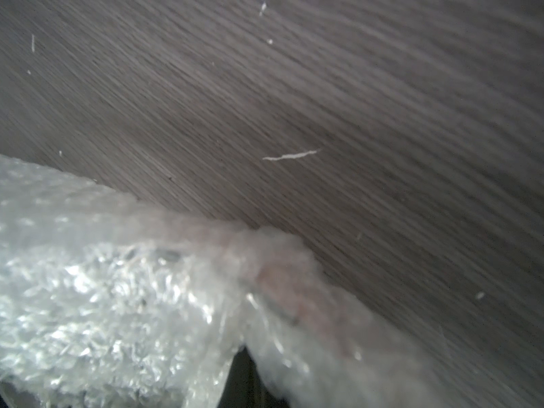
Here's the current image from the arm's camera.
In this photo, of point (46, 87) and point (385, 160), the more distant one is point (46, 87).
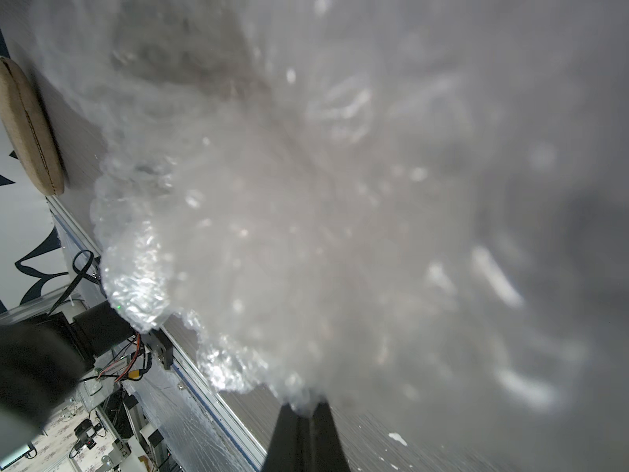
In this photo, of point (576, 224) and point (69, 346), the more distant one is point (69, 346).
